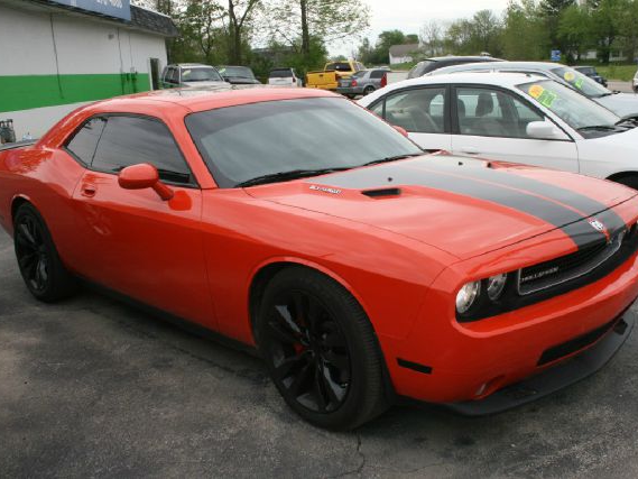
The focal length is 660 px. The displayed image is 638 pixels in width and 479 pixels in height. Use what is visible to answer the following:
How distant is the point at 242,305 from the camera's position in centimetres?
315

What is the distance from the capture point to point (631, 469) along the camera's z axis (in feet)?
8.25

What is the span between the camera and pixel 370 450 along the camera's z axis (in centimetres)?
277

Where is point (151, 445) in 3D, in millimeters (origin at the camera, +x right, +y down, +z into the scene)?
(-732, 904, 2906)

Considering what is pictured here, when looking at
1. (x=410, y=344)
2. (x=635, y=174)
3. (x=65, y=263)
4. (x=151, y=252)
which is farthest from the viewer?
(x=635, y=174)

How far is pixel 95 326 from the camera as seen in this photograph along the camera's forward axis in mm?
4390

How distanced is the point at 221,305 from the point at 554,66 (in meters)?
8.13

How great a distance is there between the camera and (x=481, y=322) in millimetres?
2405

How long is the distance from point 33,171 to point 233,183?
82.2 inches

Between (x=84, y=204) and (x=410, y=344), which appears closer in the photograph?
(x=410, y=344)

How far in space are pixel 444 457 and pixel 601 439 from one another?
0.67 metres

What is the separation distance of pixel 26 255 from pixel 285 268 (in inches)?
114

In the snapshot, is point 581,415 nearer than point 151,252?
Yes

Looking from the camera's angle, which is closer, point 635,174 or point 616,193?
point 616,193

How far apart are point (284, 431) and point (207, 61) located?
42087 mm

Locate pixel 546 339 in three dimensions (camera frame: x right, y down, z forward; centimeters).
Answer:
(86, 38, 248)

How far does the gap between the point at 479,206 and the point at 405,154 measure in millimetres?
1159

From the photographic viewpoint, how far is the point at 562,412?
2.98 meters

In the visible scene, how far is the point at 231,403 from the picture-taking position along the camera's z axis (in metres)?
3.25

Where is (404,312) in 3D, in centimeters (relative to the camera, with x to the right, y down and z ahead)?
(32, 27, 244)

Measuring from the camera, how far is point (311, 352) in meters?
2.91

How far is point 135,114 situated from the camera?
13.1 ft

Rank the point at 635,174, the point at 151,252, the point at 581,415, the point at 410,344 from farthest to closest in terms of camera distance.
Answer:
1. the point at 635,174
2. the point at 151,252
3. the point at 581,415
4. the point at 410,344
